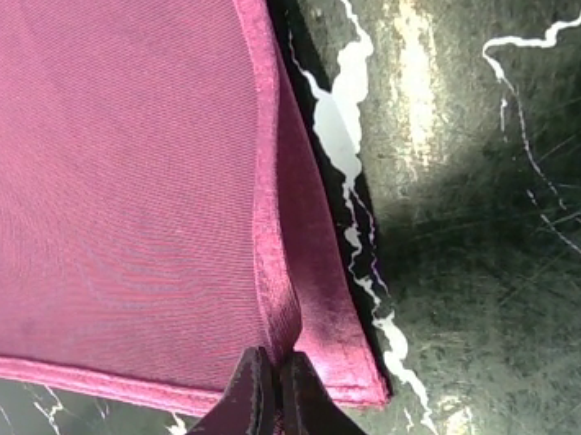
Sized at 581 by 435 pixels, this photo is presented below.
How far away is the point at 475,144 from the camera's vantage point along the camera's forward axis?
11.7 cm

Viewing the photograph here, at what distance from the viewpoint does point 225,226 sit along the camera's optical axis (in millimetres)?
159

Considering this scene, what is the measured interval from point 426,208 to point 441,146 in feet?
0.045

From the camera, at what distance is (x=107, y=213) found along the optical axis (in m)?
0.180

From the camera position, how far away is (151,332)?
19.7 centimetres

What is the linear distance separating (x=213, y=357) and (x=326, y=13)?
0.106 m

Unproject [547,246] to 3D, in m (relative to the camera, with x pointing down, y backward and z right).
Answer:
(0.005, -0.118, 0.047)

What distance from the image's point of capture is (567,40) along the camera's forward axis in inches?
4.01

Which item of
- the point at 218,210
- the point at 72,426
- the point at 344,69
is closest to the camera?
the point at 344,69

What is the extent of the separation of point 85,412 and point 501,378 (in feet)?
0.583

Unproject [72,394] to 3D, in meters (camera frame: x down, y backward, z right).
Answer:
(0.071, -0.249, -0.087)

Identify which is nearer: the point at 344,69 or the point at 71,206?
the point at 344,69

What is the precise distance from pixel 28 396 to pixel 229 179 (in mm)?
180

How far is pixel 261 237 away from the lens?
0.150m

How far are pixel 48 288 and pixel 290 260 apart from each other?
0.350 feet

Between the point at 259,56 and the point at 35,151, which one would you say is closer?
the point at 259,56

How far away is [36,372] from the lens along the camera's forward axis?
0.249 meters

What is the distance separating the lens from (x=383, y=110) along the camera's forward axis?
12.4cm

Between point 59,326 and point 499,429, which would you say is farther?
point 59,326

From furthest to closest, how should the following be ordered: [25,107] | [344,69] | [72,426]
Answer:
[72,426] → [25,107] → [344,69]

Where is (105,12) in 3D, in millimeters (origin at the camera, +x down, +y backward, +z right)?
(-46, -148, -42)

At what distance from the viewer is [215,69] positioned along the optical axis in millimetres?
139

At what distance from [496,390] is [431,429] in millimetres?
24
